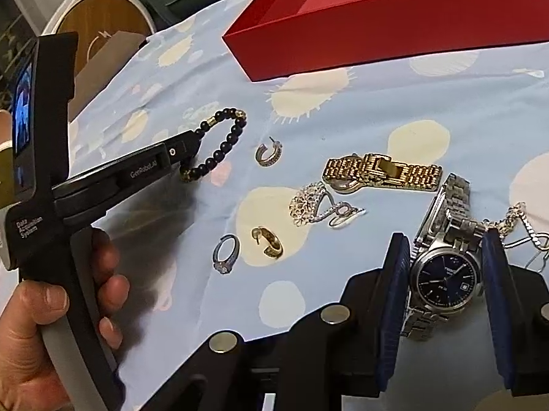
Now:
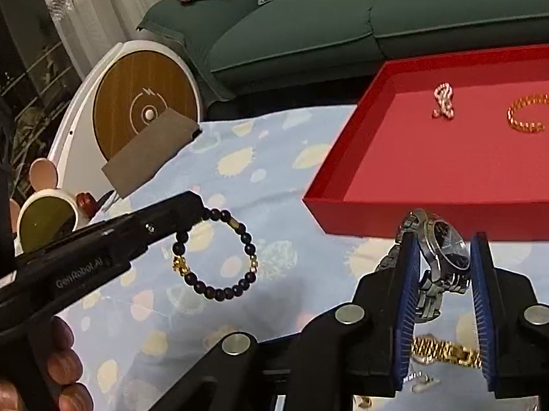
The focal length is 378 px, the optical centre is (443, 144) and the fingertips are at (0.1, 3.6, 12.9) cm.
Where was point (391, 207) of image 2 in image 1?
[315, 21]
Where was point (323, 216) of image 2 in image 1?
[247, 59]
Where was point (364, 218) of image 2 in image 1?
[289, 52]
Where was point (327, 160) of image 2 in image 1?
[254, 2]
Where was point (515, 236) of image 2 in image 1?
[461, 44]
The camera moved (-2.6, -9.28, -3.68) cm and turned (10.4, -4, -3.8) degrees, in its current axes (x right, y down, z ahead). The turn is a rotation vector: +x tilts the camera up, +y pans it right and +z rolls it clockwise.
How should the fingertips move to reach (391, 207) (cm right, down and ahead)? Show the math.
Match in image 1: (315, 21)
Lens distortion: too large to triangulate
Depth ≈ 28.3 cm
Right of the camera = (x − centre x) × depth / focal length = (391 − 443) × 28.3 / 378 = -3.9 cm
Down from the camera = (y − centre y) × depth / focal length = (207 − 144) × 28.3 / 378 = 4.7 cm
Offset = (right, down, depth) − fingertips = (-3.9, 4.7, 28.3) − (0.1, 3.6, 12.9) = (-4.0, 1.1, 15.4) cm
Would closing now pinch that exact spot? no
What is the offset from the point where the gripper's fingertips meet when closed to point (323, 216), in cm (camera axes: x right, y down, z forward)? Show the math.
Match in image 1: (247, 59)
Lens distortion: too large to triangulate
Depth ≈ 31.3 cm
Right of the camera ≈ -10.4 cm
Down from the camera ≈ 6.3 cm
Offset = (right, down, depth) − fingertips = (-10.4, 6.3, 31.3) − (0.1, 3.6, 12.9) = (-10.5, 2.7, 18.4) cm
Would closing now pinch that exact spot? no
